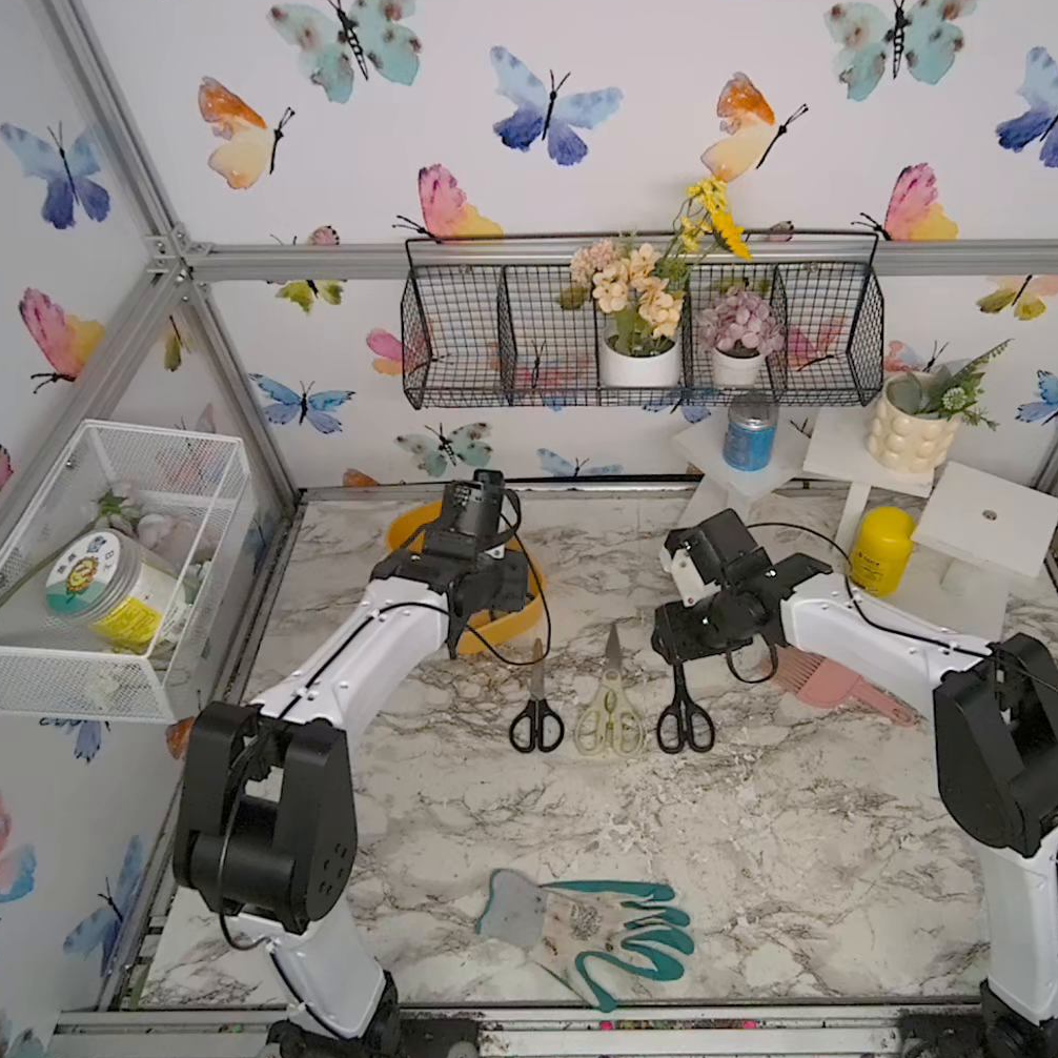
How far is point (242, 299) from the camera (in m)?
1.017
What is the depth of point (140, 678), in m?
0.627
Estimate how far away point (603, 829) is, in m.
0.903
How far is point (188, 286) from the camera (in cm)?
95.5
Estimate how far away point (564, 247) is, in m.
0.910
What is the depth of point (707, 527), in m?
0.781
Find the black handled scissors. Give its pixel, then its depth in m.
(540, 724), 0.983 m
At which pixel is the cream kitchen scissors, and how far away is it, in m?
(611, 718), 0.983 m
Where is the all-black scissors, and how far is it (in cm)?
(680, 725), 98.3 cm
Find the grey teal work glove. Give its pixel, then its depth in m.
(567, 924), 0.821 m
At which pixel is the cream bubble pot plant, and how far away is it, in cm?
(911, 432), 89.1 cm
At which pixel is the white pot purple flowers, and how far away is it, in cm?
(741, 329), 89.8 cm
